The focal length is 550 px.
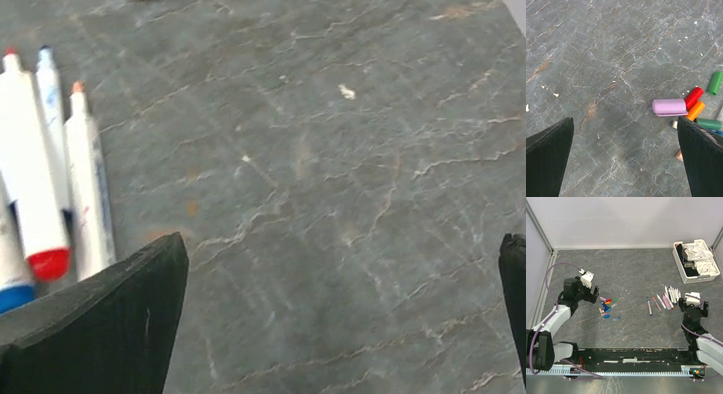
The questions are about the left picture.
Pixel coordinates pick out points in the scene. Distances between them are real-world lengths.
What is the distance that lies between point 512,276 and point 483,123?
189 millimetres

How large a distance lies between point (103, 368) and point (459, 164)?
0.740 feet

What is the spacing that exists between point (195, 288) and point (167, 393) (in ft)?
0.13

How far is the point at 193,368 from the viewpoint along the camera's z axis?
20.9 centimetres

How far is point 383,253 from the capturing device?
0.25m

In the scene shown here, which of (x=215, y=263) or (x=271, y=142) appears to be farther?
(x=271, y=142)

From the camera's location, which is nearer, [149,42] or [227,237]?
[227,237]

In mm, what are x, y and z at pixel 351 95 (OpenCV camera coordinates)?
(47, -54, 284)

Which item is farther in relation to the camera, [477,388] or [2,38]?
[2,38]

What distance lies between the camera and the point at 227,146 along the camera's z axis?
25.4 cm

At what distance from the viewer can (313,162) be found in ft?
0.85

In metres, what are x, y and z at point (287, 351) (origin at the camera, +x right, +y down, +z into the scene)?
(0.010, 0.061, 0.218)

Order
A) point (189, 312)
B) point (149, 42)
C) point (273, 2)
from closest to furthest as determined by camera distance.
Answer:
1. point (189, 312)
2. point (149, 42)
3. point (273, 2)

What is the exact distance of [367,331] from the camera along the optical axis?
22.7 cm

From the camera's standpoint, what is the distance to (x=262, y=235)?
0.780 ft

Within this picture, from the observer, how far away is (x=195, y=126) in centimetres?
25.6

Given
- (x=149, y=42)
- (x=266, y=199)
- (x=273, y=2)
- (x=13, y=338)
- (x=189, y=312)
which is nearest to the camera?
(x=13, y=338)

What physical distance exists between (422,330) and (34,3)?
232 mm

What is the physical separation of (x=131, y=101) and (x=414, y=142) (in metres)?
0.14

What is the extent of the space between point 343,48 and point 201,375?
7.34 inches

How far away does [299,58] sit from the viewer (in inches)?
11.33

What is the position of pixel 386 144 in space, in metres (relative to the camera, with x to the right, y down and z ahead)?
(0.064, -0.027, 0.275)

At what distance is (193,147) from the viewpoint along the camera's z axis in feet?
0.82
